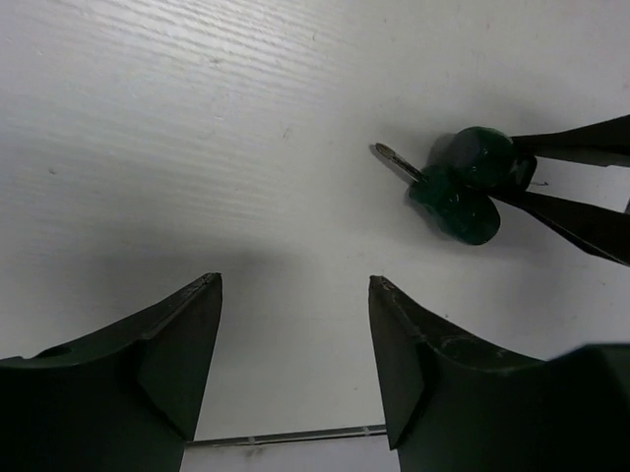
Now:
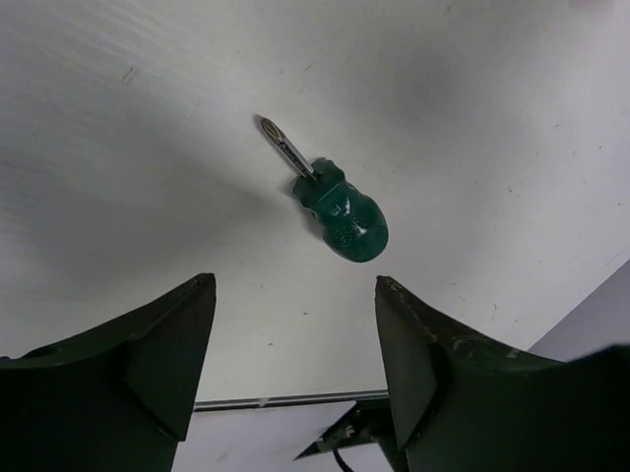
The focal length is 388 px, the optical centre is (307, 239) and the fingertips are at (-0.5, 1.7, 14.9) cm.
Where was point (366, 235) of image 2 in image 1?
[479, 218]
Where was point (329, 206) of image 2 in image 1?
[441, 199]
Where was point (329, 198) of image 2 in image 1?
[439, 192]
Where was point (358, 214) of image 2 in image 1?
[467, 200]
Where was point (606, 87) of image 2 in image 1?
out of view
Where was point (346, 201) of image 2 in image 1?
[456, 194]
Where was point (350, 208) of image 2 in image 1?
[459, 199]
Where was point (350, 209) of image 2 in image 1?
[459, 199]
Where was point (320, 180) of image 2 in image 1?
[429, 180]
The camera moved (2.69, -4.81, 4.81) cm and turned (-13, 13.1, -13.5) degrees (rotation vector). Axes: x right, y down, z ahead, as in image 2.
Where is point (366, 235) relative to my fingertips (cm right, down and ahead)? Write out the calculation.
In image 1: (479, 218)
Lens distortion: small
Without the rotation = (479, 218) rotated by (13, -13.1, 13.5) degrees = (395, 162)
Disparity in y = 162 - 235 = -73 px
Pixels from centre = 162 - 239 = -77 px
Depth = (focal length * move down - pixels from centre * move ahead) / disparity = (388 * (-4.81) - (-77) * 4.81) / (-73) = (-1866.28 - (-370.37)) / (-73) = -1495.91 / (-73) = 20.5 cm
Right of the camera = (x - centre x) * depth / focal length = (366 - 307) * 20.5 / 388 = 3.1 cm
Down from the camera = (y - centre y) * depth / focal length = (235 - 239) * 20.5 / 388 = -0.2 cm
From the fingertips = (right, down, depth) - fingertips = (3.1, -0.2, 20.5) - (-0.5, 1.7, 14.9) = (3.6, -1.9, 5.6) cm
Is that point where the fingertips would close? no
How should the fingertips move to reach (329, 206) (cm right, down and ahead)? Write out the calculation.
In image 1: (441, 199)
Lens distortion: small
Without the rotation = (441, 199) rotated by (13, -13.1, 13.5) degrees = (367, 134)
Disparity in y = 134 - 206 = -72 px
Pixels from centre = 134 - 239 = -105 px
Depth = (focal length * move down - pixels from centre * move ahead) / disparity = (388 * (-4.81) - (-105) * 4.81) / (-72) = (-1866.28 - (-505.05)) / (-72) = -1361.23 / (-72) = 18.9 cm
Right of the camera = (x - centre x) * depth / focal length = (329 - 307) * 18.9 / 388 = 1.1 cm
Down from the camera = (y - centre y) * depth / focal length = (206 - 239) * 18.9 / 388 = -1.6 cm
From the fingertips = (right, down, depth) - fingertips = (1.1, -1.6, 18.9) - (-0.5, 1.7, 14.9) = (1.6, -3.3, 4.0) cm
Is that point where the fingertips would close? no
